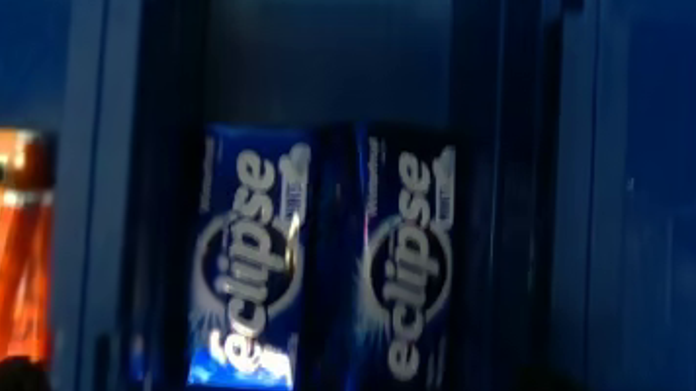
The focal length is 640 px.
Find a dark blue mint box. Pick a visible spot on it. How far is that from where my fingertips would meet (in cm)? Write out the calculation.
Where the fingertips would meet: pixel (288, 363), depth ≈ 9.9 cm
Dark blue mint box: pixel (247, 266), depth ≈ 18.0 cm
Forward = object depth − fingertip depth = 18.0 − 9.9 = 8.1 cm
Right of the fingertips ≈ -1.1 cm
Down from the fingertips ≈ -0.2 cm
Total distance = √(forward² + right² + down²) = √(8.1² + (-1.1)² + (-0.2)²) = 8.2 cm
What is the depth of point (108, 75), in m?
0.127
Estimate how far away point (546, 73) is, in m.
0.138
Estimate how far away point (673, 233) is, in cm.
20.4
